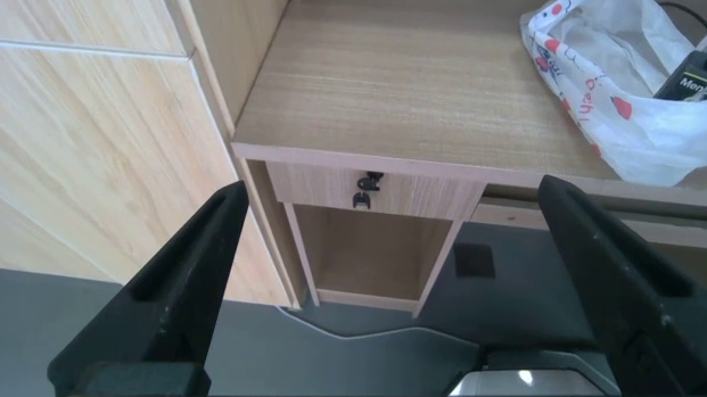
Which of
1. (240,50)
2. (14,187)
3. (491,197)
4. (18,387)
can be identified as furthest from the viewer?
(18,387)

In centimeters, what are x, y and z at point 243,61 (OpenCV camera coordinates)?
(-13.3, -16.4, 45.5)

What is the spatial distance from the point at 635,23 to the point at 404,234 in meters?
0.654

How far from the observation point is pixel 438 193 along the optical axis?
49.3cm

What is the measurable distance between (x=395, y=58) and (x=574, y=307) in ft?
2.966

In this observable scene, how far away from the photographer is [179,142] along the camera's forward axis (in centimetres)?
45.6

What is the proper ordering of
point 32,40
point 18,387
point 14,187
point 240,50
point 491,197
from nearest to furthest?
point 32,40, point 240,50, point 491,197, point 14,187, point 18,387

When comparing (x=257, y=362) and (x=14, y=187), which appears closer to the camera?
(x=14, y=187)

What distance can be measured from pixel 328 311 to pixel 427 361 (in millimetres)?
290

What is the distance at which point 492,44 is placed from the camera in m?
0.551

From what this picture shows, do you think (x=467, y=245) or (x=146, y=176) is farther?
(x=467, y=245)

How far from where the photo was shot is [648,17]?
51.2 cm

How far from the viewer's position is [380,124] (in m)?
0.454

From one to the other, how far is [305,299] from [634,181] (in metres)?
0.825

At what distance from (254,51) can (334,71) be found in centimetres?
10.6

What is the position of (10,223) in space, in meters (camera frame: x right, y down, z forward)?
(-0.673, 0.049, 0.735)

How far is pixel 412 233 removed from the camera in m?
1.016

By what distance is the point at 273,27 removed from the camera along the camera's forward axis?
1.815 feet

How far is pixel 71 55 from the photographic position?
1.205 ft

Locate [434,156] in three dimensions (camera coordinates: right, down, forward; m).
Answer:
(0.092, -0.047, 0.427)

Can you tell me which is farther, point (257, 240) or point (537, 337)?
point (537, 337)

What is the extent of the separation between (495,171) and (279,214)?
1.221 ft

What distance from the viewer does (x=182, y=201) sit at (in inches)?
22.34
